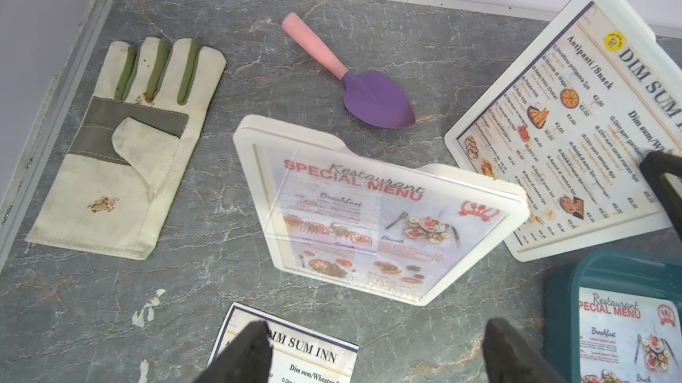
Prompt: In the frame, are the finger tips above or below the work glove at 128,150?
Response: Below.

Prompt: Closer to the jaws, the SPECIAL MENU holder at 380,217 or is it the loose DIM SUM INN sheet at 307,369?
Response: The SPECIAL MENU holder.

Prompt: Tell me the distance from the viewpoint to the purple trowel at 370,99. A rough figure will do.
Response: 409 mm.

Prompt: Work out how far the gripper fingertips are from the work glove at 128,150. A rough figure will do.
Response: 393 mm.

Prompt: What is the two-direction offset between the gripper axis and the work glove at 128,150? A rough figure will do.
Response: Left: 283 mm, down: 61 mm.

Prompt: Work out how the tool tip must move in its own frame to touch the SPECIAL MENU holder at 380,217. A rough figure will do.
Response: Right: 6 mm, down: 36 mm, forward: 108 mm.

